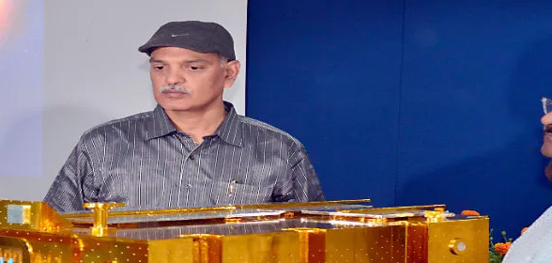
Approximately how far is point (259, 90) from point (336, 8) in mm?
654

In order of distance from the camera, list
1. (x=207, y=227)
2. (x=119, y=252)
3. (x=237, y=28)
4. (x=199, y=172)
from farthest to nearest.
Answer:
(x=237, y=28)
(x=199, y=172)
(x=207, y=227)
(x=119, y=252)

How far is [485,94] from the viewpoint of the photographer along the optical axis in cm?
588

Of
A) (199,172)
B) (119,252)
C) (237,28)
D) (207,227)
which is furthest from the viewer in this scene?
(237,28)

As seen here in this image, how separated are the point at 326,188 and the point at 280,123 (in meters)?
0.47

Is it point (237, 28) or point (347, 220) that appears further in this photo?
point (237, 28)

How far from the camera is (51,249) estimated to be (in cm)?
195

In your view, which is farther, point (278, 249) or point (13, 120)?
point (13, 120)

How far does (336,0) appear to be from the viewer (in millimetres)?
5970

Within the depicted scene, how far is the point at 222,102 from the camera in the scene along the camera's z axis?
331 cm

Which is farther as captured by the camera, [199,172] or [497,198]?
[497,198]

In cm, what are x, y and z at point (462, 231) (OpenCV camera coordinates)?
(45, 25, 249)

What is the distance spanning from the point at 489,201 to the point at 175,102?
3213 millimetres

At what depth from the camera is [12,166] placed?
5.67 meters

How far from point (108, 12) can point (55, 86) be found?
0.52 meters

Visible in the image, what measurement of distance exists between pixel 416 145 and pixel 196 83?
9.85 ft

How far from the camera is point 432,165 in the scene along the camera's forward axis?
593cm

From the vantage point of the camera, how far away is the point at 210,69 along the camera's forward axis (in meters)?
3.17

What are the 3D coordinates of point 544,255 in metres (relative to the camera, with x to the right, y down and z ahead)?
(0.55, 0.25, 2.07)

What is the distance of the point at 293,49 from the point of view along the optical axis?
19.7 feet

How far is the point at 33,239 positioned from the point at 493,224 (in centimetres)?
428

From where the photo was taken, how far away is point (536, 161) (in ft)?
19.2

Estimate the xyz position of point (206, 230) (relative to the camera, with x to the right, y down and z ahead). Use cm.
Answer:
(-15, 21, 215)
